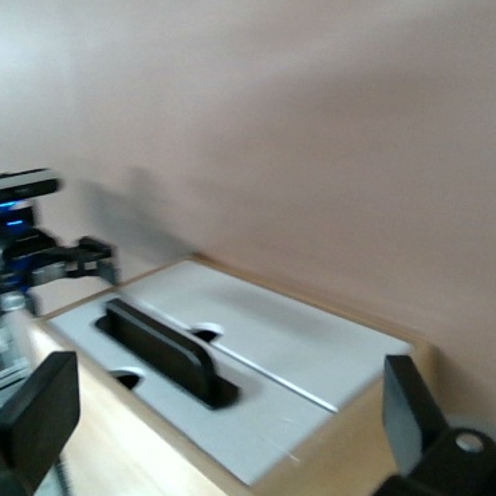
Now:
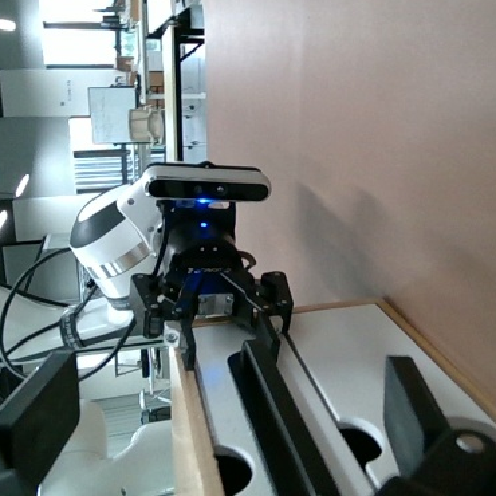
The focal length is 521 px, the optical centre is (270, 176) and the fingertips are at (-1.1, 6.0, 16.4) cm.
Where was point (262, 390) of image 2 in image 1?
[132, 324]
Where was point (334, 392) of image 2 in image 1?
[179, 314]
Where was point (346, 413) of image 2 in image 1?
[193, 322]
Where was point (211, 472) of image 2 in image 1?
[112, 383]
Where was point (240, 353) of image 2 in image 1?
[105, 315]
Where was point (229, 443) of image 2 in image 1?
[116, 366]
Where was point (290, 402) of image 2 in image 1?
[154, 320]
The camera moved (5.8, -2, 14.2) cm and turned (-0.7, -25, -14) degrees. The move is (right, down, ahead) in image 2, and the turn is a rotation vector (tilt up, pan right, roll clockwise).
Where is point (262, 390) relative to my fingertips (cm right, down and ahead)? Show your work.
Same point in image 1: (132, 324)
Lens distortion: small
Corrected for the turn = (132, 324) rotated by (0.7, 25, 14) degrees = (331, 304)
Parallax in y = 304 - 390 = -86 px
Pixels from centre = 304 - 176 = 128 px
Depth = (focal length * move down - pixels from centre * move ahead) / parallax = (521 * (-2) - 128 * 14.2) / (-86) = (-1042 - 1817.6) / (-86) = -2859.6 / (-86) = 33.3 cm
Right of the camera = (x - centre x) * depth / focal length = (262 - 270) * 33.3 / 521 = -0.5 cm
Down from the camera = (y - centre y) * depth / focal length = (390 - 176) * 33.3 / 521 = 13.7 cm
Offset = (right, down, depth) - fingertips = (-0.5, 13.7, 33.3) - (-1.1, 6.0, 16.4) = (0.6, 7.7, 16.9) cm
If I closed now, would that point be between the fingertips? no
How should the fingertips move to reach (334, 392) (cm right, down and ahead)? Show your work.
Same point in image 1: (179, 314)
Lens distortion: small
Corrected for the turn = (179, 314) rotated by (0.7, 25, 14) degrees = (377, 310)
Parallax in y = 310 - 392 = -82 px
Pixels from centre = 310 - 176 = 134 px
Depth = (focal length * move down - pixels from centre * move ahead) / parallax = (521 * (-2) - 134 * 14.2) / (-82) = (-1042 - 1902.8) / (-82) = -2944.8 / (-82) = 35.9 cm
Right of the camera = (x - centre x) * depth / focal length = (334 - 270) * 35.9 / 521 = 4.4 cm
Down from the camera = (y - centre y) * depth / focal length = (392 - 176) * 35.9 / 521 = 14.9 cm
Offset = (right, down, depth) - fingertips = (4.4, 14.9, 35.9) - (-1.1, 6.0, 16.4) = (5.5, 8.9, 19.5) cm
If I closed now, would that point be between the fingertips? no
